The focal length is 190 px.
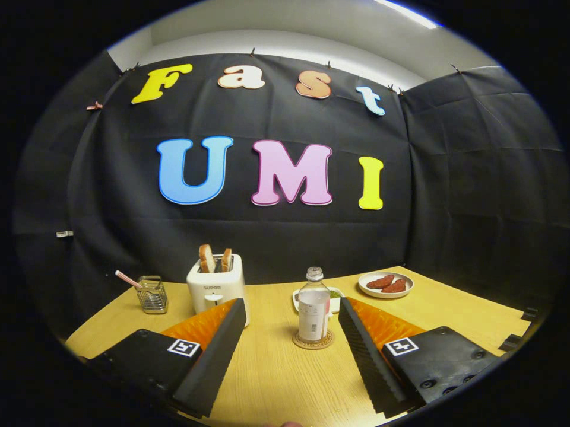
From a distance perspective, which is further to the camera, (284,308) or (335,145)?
(335,145)

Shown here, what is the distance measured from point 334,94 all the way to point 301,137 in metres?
0.410

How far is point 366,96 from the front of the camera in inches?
35.13

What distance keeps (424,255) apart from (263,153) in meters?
1.073

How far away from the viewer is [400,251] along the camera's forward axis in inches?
37.61

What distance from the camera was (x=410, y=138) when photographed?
38.70 inches

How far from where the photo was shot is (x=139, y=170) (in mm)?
585

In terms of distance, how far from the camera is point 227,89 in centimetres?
67.7

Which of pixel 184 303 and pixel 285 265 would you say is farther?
pixel 285 265

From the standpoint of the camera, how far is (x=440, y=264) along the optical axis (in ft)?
2.641

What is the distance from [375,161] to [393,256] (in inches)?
23.71

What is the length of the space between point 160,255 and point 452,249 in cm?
138.1

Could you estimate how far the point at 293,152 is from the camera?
0.759 meters

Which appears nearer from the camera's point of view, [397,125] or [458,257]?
[458,257]

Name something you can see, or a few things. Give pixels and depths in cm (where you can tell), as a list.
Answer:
- table [279, 379]
- coaster [313, 341]: 31.6 cm
- bottle [314, 308]: 30.5 cm

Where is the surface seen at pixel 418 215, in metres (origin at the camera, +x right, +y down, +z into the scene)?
(0.780, 0.005, 0.947)

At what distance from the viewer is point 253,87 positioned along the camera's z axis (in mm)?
714

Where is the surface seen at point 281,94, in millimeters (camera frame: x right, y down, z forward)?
(-26, -636, 745)
